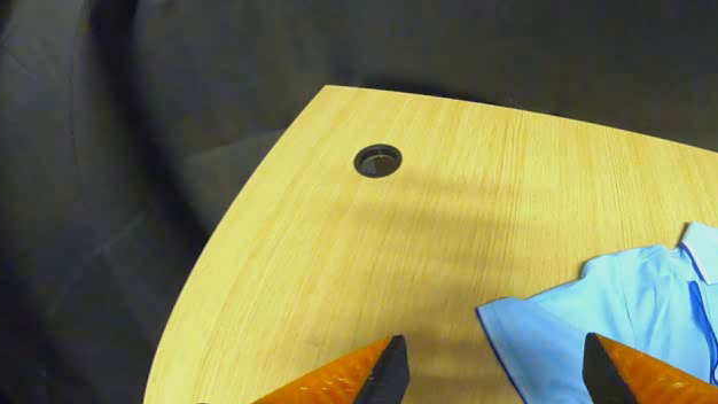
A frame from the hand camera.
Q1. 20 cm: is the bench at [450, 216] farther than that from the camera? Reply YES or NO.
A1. YES

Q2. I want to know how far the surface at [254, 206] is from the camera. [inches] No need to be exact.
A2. 16 in

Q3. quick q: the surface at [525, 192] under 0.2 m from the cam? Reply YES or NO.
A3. NO

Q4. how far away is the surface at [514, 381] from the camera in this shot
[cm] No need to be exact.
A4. 24 cm

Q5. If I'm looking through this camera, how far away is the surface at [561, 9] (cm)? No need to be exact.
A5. 29 cm

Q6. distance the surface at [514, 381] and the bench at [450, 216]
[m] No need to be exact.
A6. 0.19 m

